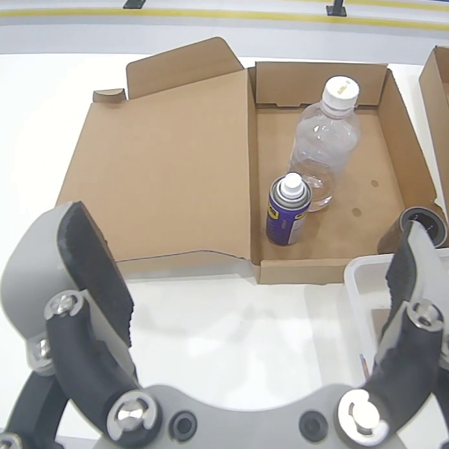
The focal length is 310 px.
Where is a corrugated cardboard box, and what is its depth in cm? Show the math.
Position in the image: (174, 170)
Opposite edges: (76, 148), (428, 175)
Span in the image = sqrt((428 - 76)^2 + (175 - 148)^2) = 353 px
Real span: about 49.8 cm
Distance = focal length * real span / span in the image = 310 * 49.8 / 353 = 43.7 cm
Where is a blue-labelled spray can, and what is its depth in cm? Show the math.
Position in the image: (290, 196)
Opposite edges: (267, 206), (307, 211)
Span in the image = sqrt((307 - 267)^2 + (211 - 206)^2) = 40 px
Real span: about 4.2 cm
Distance = focal length * real span / span in the image = 310 * 4.2 / 40 = 32.5 cm
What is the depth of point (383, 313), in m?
0.352
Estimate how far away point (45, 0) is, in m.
2.280
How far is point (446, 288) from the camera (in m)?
0.092
